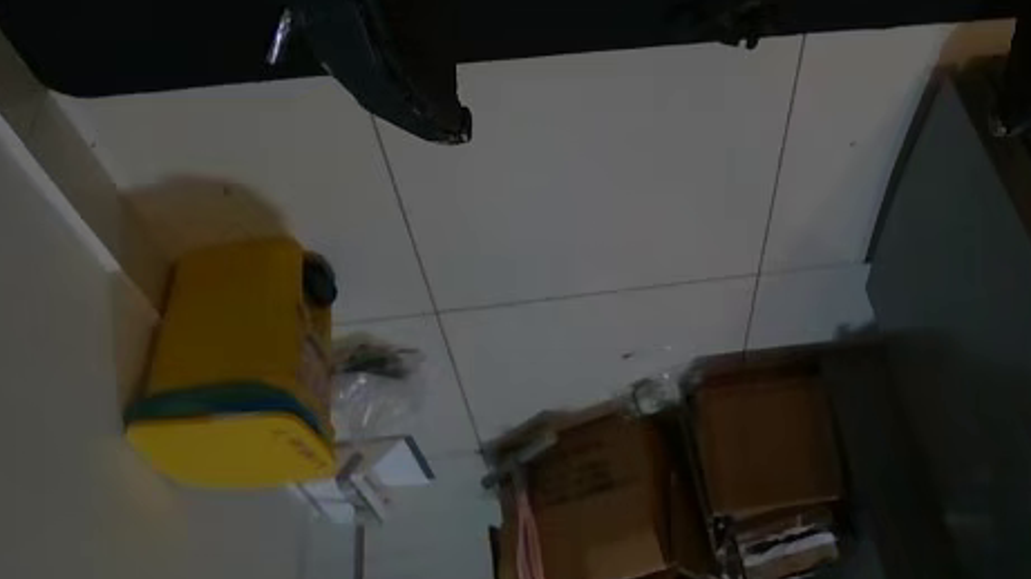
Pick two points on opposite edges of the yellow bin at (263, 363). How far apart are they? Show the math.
True size ≈ 21.7 cm
Opposite edges: (153, 363), (329, 363)
Apparent size = 329 − 153 = 176 px
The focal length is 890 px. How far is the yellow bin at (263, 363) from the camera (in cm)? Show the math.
Depth = focal length × true size / apparent size = 890 × 21.7 / 176 = 109.7 cm
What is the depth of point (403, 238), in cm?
125.2
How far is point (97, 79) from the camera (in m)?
0.952
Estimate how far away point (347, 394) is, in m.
1.419
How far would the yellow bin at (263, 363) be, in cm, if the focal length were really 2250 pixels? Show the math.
Depth = focal length × true size / apparent size = 2250 × 21.7 / 176 = 277.4 cm
